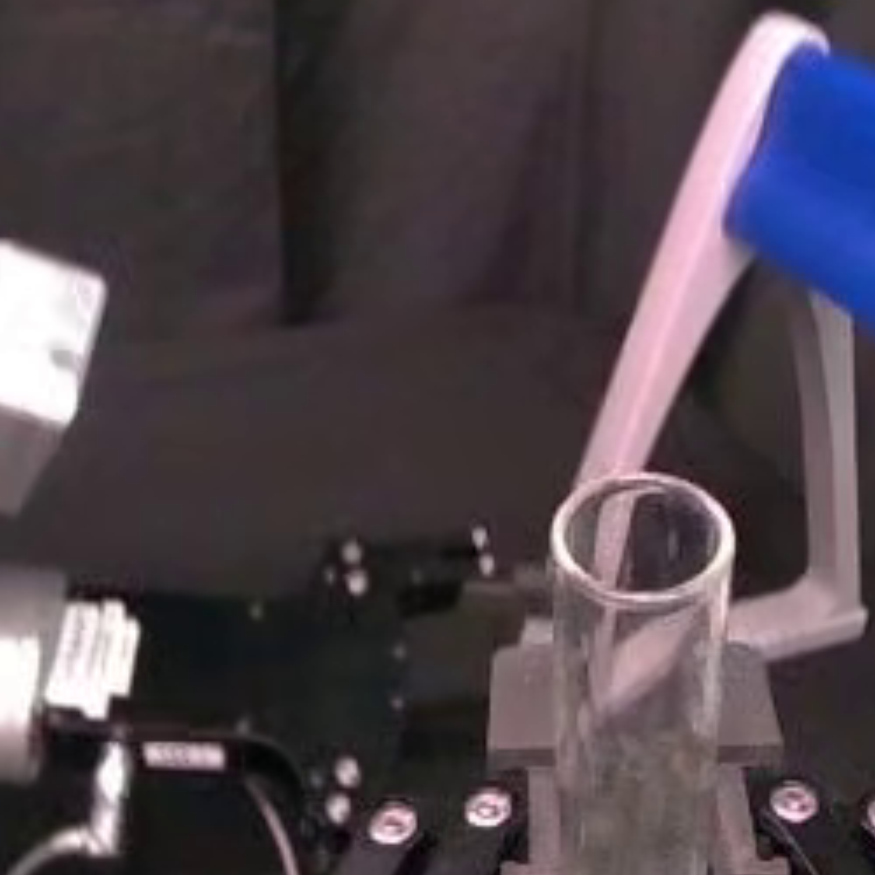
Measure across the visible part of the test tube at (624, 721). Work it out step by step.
True span ~ 1.6 cm
Edge pixels: (558, 721), (715, 721)
Apparent span = 715 - 558 = 157 px
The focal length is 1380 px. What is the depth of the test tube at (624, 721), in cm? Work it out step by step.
Distance from the camera = focal length * true span / apparent span = 1380 * 1.6 / 157 = 14.1 cm
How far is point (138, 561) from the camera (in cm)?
61.7
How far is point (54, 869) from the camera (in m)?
0.45
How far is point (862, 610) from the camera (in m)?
0.61
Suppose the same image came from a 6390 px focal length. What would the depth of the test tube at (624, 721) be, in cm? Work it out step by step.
Distance from the camera = focal length * true span / apparent span = 6390 * 1.6 / 157 = 65.1 cm
